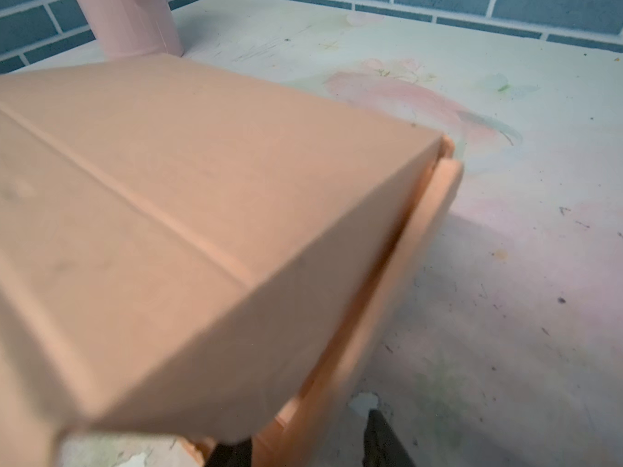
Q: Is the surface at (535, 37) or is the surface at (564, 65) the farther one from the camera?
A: The surface at (535, 37)
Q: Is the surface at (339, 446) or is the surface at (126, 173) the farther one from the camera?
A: The surface at (339, 446)
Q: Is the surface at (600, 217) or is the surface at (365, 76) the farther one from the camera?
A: The surface at (365, 76)
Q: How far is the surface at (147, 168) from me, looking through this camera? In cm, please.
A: 7.5 cm
